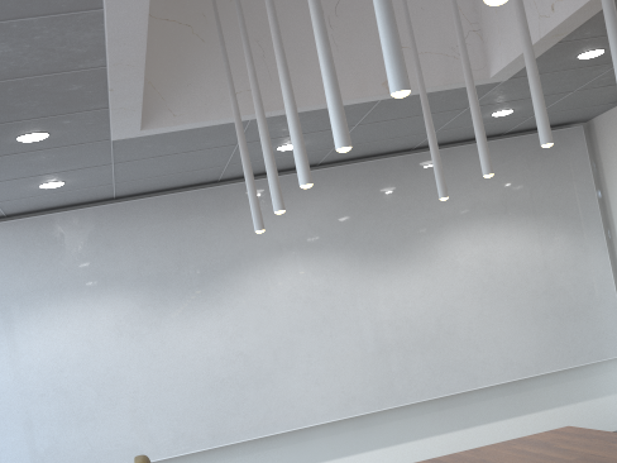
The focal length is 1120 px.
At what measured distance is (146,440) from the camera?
10633mm

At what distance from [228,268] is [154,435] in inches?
68.2

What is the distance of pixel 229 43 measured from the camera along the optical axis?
8.12m

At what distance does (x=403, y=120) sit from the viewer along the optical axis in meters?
9.66

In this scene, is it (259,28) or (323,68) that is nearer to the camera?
(323,68)

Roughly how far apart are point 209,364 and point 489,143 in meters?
3.64

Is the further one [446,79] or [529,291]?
[529,291]

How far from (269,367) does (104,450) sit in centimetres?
173

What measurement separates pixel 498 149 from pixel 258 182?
251 cm

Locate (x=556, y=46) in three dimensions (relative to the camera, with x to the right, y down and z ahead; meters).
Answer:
(1.73, -1.29, 7.77)

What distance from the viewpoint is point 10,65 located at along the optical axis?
5802 millimetres

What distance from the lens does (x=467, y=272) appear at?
11.3m

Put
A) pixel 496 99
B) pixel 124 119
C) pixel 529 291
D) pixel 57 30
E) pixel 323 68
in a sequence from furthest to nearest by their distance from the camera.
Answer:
1. pixel 529 291
2. pixel 496 99
3. pixel 124 119
4. pixel 57 30
5. pixel 323 68

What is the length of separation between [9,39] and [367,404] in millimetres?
6484

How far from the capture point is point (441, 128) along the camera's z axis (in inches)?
413

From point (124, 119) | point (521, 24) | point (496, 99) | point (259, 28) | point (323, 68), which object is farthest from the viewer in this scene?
point (496, 99)

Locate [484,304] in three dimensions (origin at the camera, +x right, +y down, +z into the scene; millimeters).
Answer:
(1798, 739, 11318)

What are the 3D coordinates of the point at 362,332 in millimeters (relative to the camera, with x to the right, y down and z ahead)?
(533, 997, 11083)

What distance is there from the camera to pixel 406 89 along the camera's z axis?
3.75 metres

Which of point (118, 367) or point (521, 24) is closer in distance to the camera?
point (521, 24)

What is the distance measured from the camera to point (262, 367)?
1088 centimetres

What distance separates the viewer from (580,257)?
454 inches

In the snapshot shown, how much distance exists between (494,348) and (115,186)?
13.4ft
